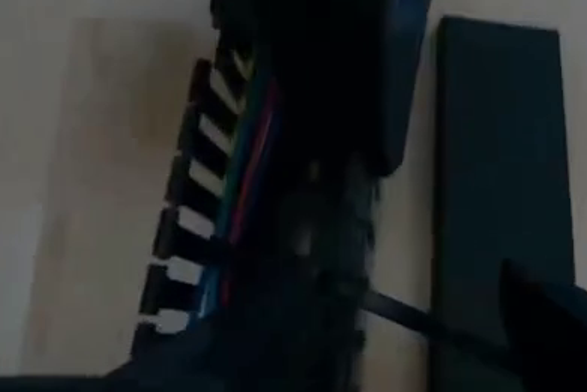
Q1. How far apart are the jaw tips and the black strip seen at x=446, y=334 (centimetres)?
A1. 6.7 centimeters

